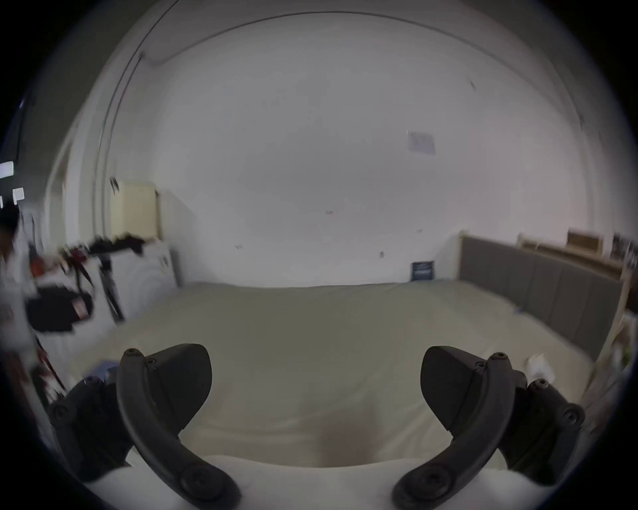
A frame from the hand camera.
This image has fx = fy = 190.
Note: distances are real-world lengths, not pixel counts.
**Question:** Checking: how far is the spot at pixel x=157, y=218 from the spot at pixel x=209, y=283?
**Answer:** approx. 0.79 meters

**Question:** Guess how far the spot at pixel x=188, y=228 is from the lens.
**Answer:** approx. 1.26 meters

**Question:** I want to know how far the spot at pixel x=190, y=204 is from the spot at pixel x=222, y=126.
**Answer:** approx. 0.66 meters

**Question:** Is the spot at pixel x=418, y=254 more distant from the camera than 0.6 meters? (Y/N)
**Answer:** Y

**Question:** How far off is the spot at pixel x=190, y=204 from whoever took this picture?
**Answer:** approx. 1.23 meters

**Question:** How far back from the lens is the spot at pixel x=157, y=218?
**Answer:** approx. 1.23 meters

